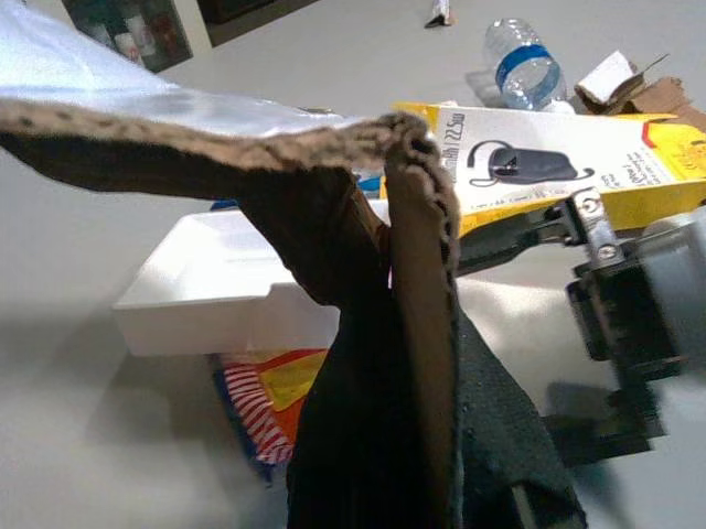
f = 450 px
- How distant is the point at x=15, y=455 from the point at x=509, y=299? Answer in centimetres. Number only.
= 27.0
- how far away is the point at x=565, y=139 from the camera in this shot
Answer in centimetres. Number only.
= 31.0
- I'd like to know the distance between the point at x=179, y=438 and the point at x=193, y=289. Answer in centimetres. Number only.
= 8.3
- what is distance of the point at x=624, y=403 to the camera
Answer in centimetres. Number only.
= 16.1
- Measure how far the point at x=670, y=97 and the point at x=624, y=403 are from each other. Answer in centimetres. Number only.
= 33.0
